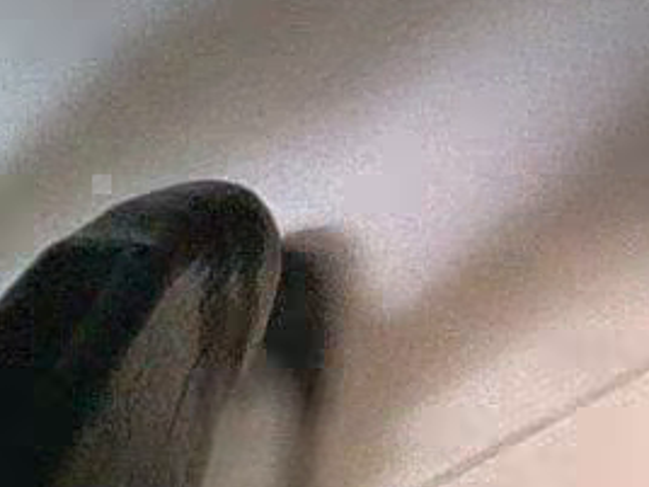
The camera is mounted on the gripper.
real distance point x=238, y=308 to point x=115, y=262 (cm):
2
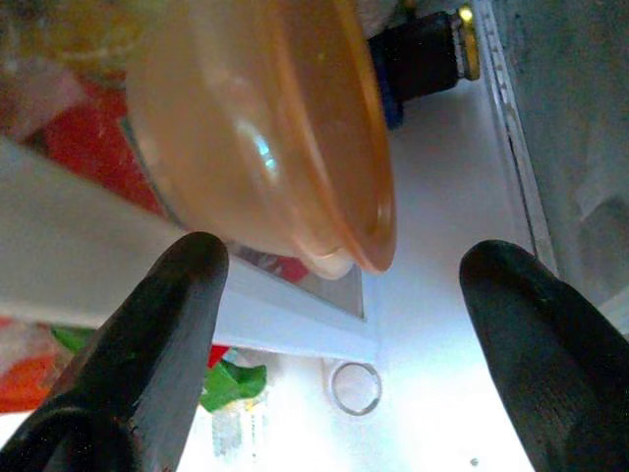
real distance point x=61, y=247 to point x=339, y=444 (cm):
33
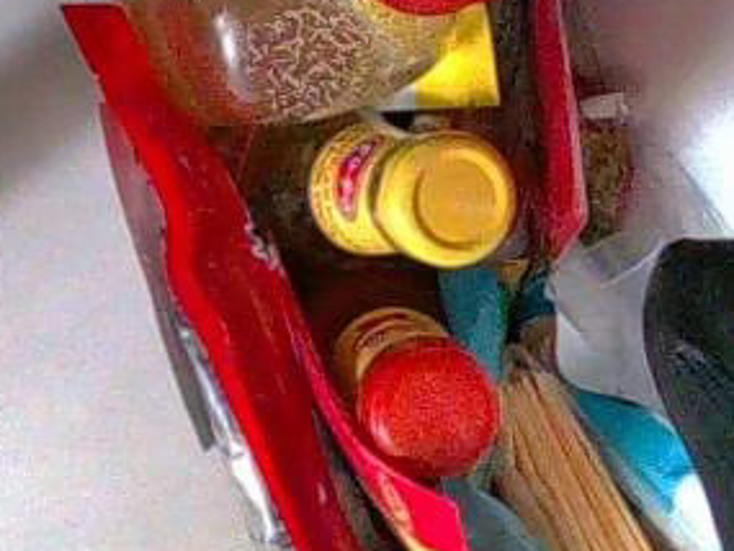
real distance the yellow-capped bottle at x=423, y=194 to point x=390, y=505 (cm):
8
